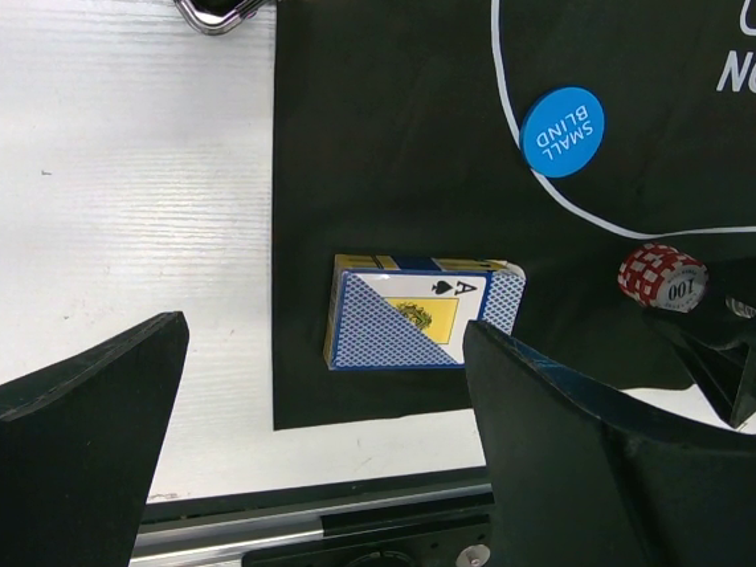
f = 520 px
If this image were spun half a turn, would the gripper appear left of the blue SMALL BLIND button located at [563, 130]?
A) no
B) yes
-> A)
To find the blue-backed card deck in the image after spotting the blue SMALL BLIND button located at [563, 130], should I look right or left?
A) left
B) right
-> A)
